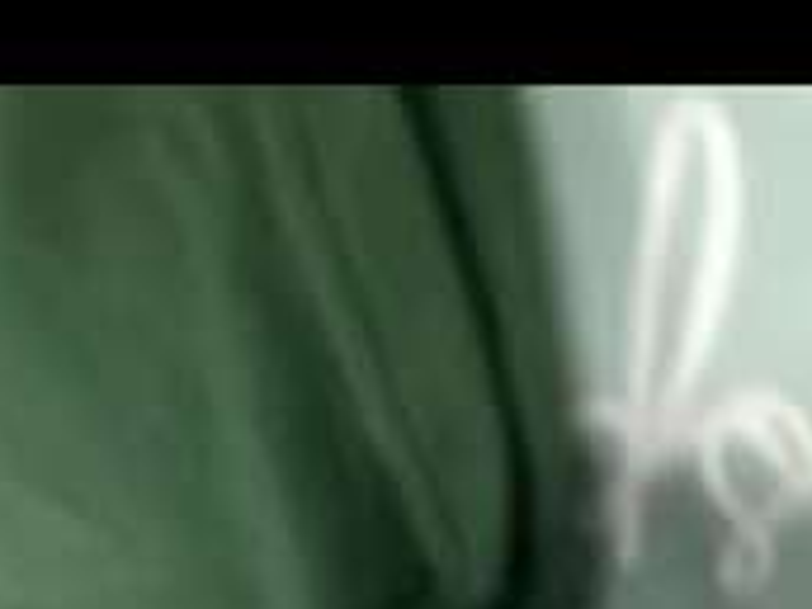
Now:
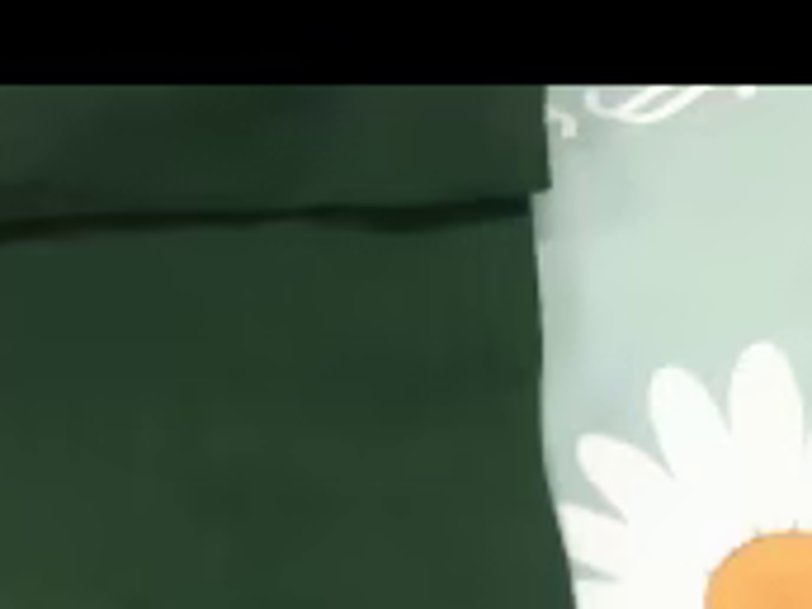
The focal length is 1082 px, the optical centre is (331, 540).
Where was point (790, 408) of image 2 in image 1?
out of view
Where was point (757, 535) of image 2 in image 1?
out of view
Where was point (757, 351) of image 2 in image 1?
out of view
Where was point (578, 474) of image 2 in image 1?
out of view
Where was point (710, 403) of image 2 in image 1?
out of view
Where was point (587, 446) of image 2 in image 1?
out of view
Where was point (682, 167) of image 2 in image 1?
out of view
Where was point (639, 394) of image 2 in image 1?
out of view
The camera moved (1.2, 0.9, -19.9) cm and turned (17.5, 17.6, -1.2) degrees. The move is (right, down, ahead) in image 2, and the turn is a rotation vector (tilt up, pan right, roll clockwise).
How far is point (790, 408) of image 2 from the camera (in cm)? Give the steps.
Same point in image 1: out of view, so can't triangulate
Depth ≈ 24.5 cm
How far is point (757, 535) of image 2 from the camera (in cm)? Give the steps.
Same point in image 1: out of view, so can't triangulate
Depth ≈ 25.8 cm
